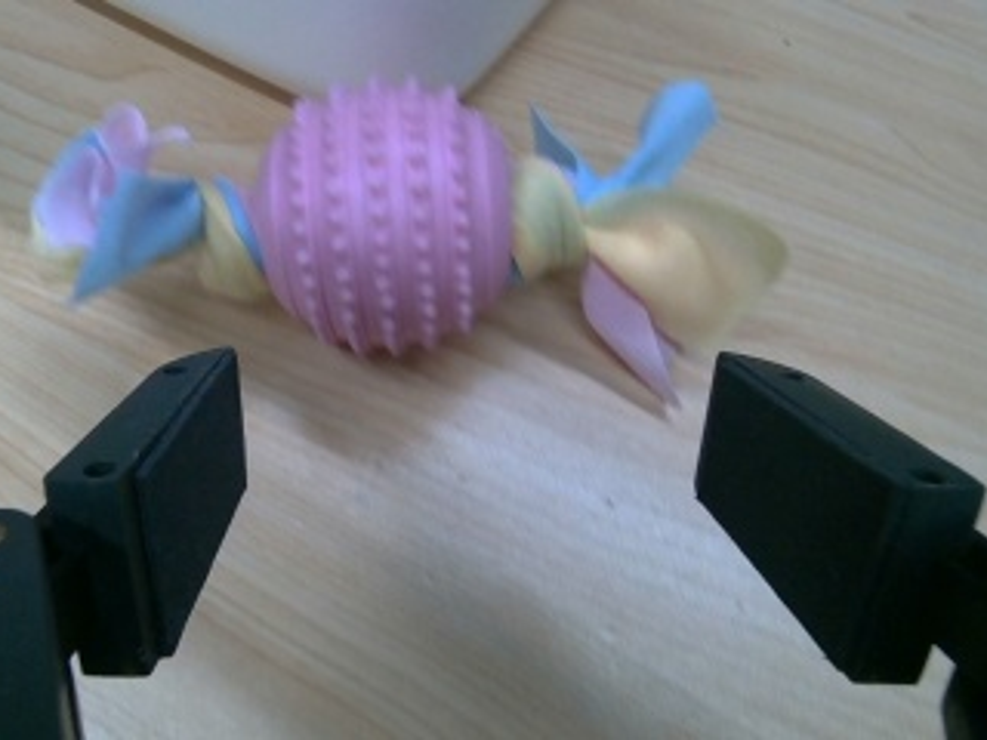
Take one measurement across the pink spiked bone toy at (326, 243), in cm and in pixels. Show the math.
Physical size ≈ 14.7 cm
Endpoints: (38, 246), (776, 239)
Size in the image = √((776 − 38)² + (246 − 239)²) = 738 px
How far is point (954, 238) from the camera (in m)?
0.190
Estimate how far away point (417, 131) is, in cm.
12.5
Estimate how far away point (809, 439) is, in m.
0.078
